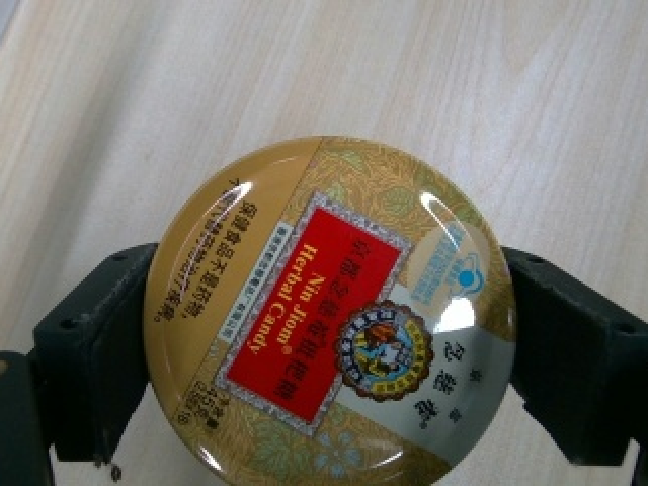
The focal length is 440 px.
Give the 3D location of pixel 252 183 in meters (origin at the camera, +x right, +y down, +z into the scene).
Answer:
(-0.013, -0.011, 0.078)

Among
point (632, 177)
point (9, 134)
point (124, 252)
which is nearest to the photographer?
point (124, 252)

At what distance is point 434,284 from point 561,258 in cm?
8.7

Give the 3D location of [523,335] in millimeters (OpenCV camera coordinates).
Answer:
(38, 18, 89)

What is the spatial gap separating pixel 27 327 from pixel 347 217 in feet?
0.352

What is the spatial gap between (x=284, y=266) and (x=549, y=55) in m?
0.131

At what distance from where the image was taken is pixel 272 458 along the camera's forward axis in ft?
0.246

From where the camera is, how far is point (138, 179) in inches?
5.20

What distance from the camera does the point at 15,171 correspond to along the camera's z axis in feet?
0.418

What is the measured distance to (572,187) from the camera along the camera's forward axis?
14.9 cm

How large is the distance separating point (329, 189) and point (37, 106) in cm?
11.1

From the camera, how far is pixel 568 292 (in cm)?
8.0

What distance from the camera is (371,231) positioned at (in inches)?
3.09

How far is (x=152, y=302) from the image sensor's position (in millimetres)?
77

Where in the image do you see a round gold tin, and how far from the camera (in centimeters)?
(329, 312), 7.8 centimeters

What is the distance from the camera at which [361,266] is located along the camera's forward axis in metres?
0.078

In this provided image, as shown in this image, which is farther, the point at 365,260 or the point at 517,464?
the point at 517,464

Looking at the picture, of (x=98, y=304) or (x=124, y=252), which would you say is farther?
(x=124, y=252)
